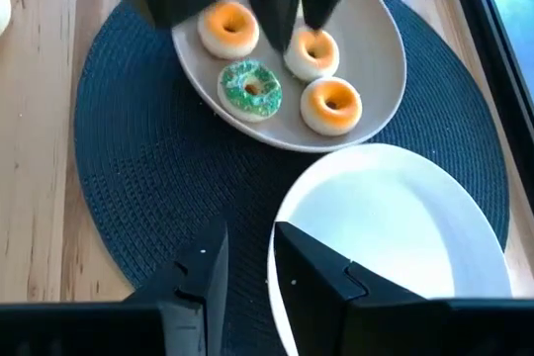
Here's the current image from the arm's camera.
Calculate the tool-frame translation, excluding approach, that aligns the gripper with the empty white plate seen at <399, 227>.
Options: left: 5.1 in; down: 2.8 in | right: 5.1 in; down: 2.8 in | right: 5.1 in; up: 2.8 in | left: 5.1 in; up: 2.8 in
right: 5.1 in; down: 2.8 in

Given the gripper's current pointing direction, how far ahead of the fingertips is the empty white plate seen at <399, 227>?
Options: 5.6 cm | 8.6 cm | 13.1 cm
13.1 cm

